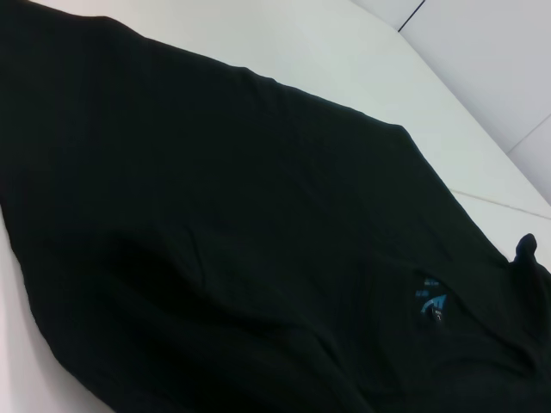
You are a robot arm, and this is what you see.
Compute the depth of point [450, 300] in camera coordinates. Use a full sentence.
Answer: The camera is separated from point [450, 300] by 440 mm.
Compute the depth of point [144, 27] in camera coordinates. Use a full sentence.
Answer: The camera is separated from point [144, 27] by 449 mm.
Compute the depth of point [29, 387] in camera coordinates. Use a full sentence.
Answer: The camera is separated from point [29, 387] by 192 mm.
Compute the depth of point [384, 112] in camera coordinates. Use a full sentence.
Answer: The camera is separated from point [384, 112] by 713 mm.
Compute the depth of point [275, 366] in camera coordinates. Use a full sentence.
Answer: The camera is separated from point [275, 366] by 261 mm.
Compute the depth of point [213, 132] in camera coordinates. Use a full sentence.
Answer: The camera is separated from point [213, 132] by 391 mm.
